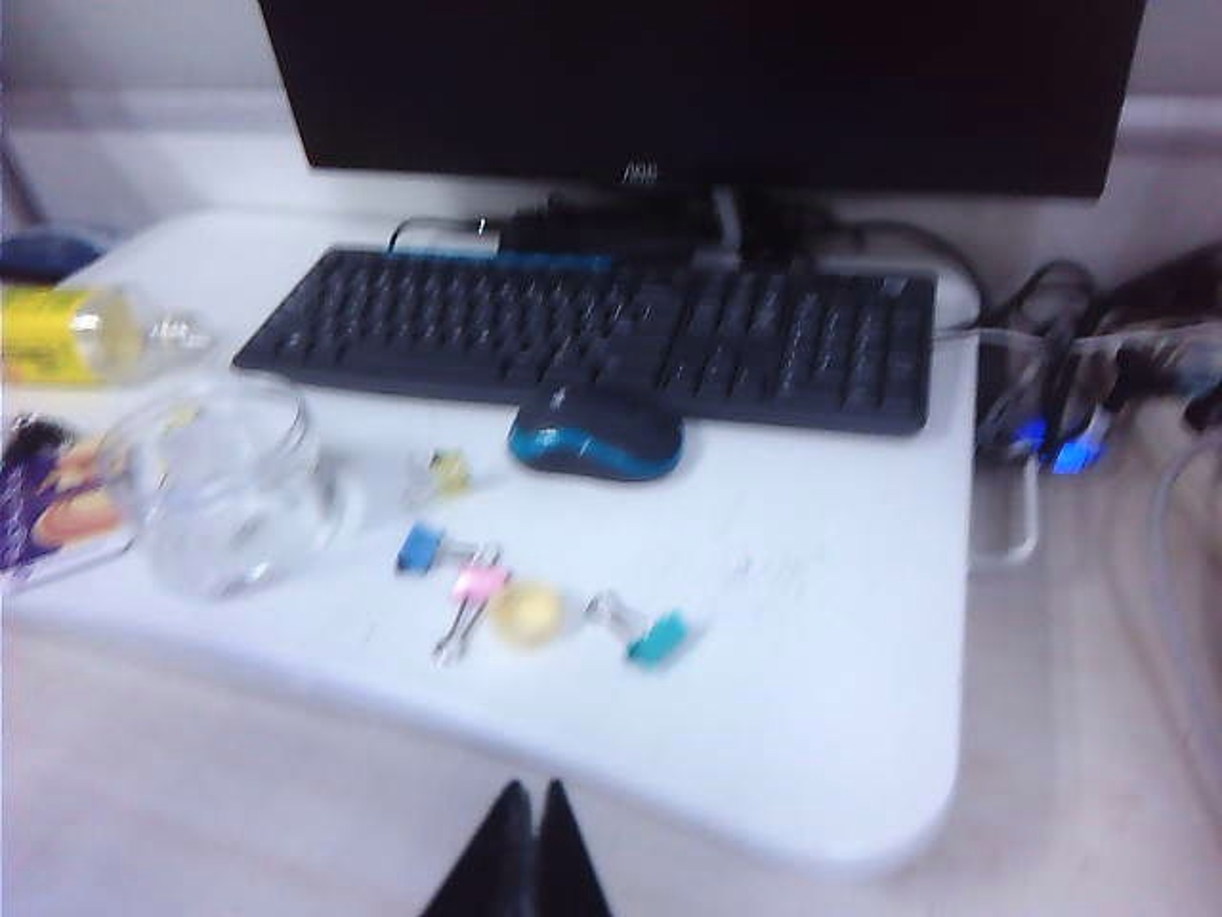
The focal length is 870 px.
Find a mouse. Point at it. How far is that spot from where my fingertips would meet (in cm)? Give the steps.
Where the fingertips would meet: at (540, 794), depth ~ 9.6 cm
Mouse: at (608, 434), depth ~ 45.7 cm
Forward = object depth - fingertip depth = 45.7 - 9.6 = 36.1 cm
Right of the fingertips ~ 0.2 cm
Down from the fingertips ~ -4.8 cm
Total distance = sqrt(forward**2 + right**2 + down**2) = sqrt(36.1**2 + 0.2**2 + (-4.8)**2) = 36.4 cm
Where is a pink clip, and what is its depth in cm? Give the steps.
Location: (478, 583)
Opposite edges: (455, 584), (503, 584)
Apparent size = 503 - 455 = 48 px
Physical size ~ 2.3 cm
Depth = focal length * physical size / apparent size = 870 * 2.3 / 48 = 41.7 cm
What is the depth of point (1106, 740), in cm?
39.1
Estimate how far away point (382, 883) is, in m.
0.369
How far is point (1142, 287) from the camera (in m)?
0.600
